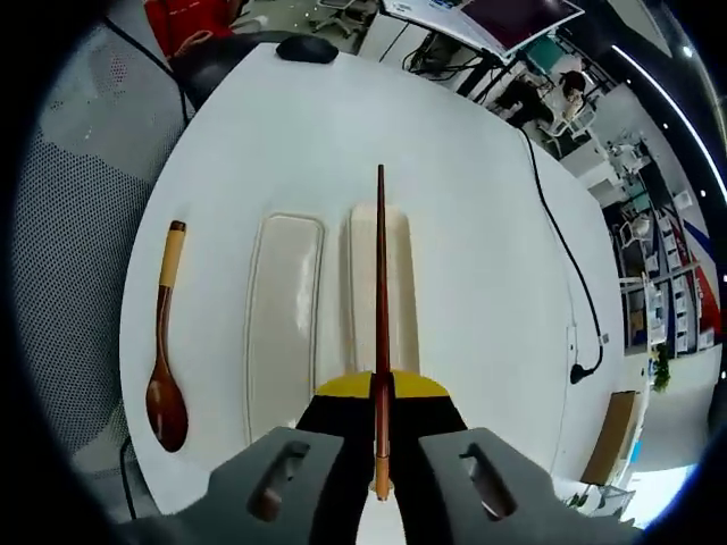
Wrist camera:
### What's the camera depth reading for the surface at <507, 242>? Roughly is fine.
29cm

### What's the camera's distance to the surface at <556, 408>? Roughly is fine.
25cm

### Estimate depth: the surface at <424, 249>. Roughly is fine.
23cm

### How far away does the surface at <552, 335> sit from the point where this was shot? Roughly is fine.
28cm

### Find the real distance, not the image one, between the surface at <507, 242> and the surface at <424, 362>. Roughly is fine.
20cm

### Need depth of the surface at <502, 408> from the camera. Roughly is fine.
22cm

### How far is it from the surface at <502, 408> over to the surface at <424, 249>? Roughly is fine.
21cm

